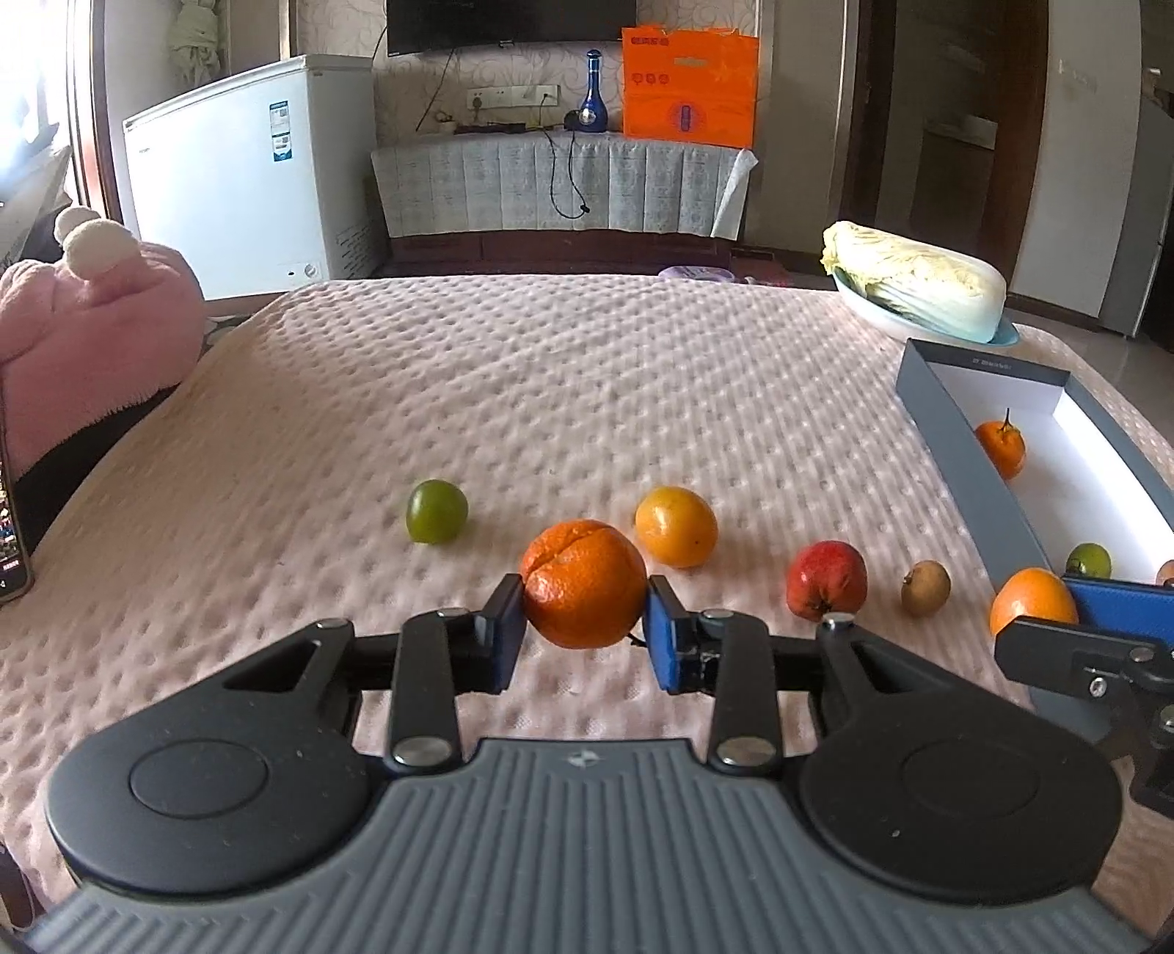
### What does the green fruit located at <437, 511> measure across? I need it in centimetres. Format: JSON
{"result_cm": 2.8}

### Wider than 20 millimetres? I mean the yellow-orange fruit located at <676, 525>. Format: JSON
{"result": true}

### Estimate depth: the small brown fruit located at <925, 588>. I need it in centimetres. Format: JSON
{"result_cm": 19.8}

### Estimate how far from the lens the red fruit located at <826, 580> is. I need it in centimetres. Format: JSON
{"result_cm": 19.3}

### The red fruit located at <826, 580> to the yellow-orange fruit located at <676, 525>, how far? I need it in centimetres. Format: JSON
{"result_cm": 6.5}

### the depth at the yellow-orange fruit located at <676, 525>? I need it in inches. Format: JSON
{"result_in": 8.7}

